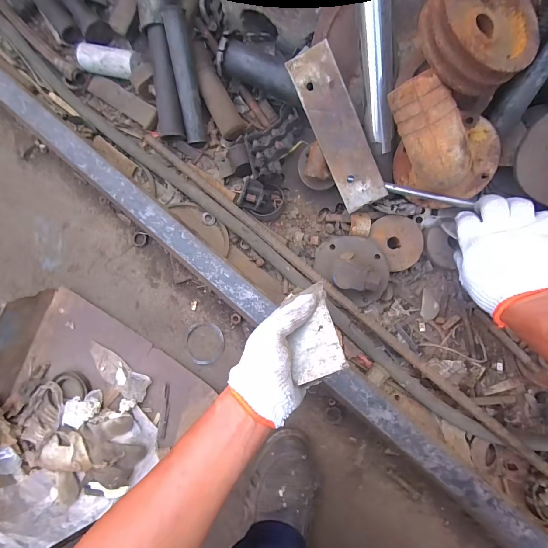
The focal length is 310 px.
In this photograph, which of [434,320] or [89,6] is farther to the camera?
[89,6]

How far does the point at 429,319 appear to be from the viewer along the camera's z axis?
467mm

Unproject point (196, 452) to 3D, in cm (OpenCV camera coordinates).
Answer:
(-7.2, 16.6, 28.7)

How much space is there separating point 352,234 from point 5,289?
2.038ft

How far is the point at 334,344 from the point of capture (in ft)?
1.05

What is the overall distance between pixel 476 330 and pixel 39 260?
29.39 inches

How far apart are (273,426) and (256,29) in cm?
58.3

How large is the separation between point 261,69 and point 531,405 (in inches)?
24.48

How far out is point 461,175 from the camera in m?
0.37

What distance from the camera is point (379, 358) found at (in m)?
0.45

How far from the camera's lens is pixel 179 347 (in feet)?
1.72

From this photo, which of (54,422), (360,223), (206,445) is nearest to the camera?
(206,445)

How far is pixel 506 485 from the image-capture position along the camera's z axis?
43.2 centimetres

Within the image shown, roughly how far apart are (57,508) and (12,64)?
2.517 ft

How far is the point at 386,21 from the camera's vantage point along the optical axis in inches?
14.31

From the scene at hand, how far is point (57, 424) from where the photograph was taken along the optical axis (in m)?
0.50

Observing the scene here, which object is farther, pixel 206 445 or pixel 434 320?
pixel 434 320

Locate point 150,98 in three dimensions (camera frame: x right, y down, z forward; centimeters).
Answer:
(-20.8, -29.6, 52.4)

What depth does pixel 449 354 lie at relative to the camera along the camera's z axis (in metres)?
0.47

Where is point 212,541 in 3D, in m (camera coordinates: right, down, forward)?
(-0.106, 0.465, 0.533)

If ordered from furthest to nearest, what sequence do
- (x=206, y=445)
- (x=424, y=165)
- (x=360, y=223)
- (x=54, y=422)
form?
(x=54, y=422) > (x=360, y=223) > (x=424, y=165) > (x=206, y=445)

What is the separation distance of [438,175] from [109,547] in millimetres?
483

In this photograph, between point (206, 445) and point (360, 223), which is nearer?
point (206, 445)
